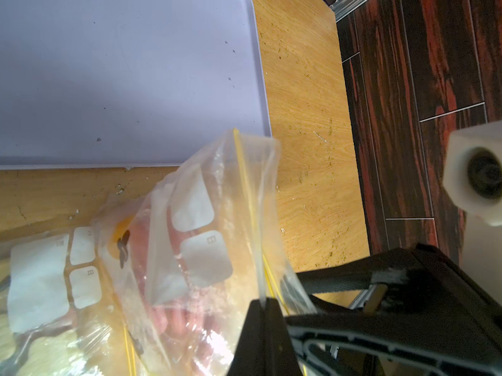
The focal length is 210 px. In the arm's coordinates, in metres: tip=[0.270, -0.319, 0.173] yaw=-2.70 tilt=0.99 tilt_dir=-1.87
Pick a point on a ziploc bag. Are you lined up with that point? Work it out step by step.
Ziploc bag: pixel (38, 316)
Going straight down, the gripper lands at: (142, 269)
Error right in the picture ~ -0.069 m
Error up in the picture ~ -0.017 m
Picture right, in the arm's axes = (cos(yaw), sin(yaw)) = (cos(-2.70), sin(-2.70)) = (-0.904, -0.427)
Picture up, in the arm's axes = (-sin(yaw), cos(yaw)) = (0.427, -0.904)
Move = error right * picture right + error up * picture up = -0.069 * (-0.904, -0.427) + (-0.017) * (0.427, -0.904) = (0.055, 0.045) m
Target = tip + move = (0.270, -0.319) + (0.055, 0.045) = (0.325, -0.274) m
Length of the move = sqrt(0.055**2 + 0.045**2) = 0.071 m
Lined up (within 0.02 m)? 0.071 >= 0.02, so no
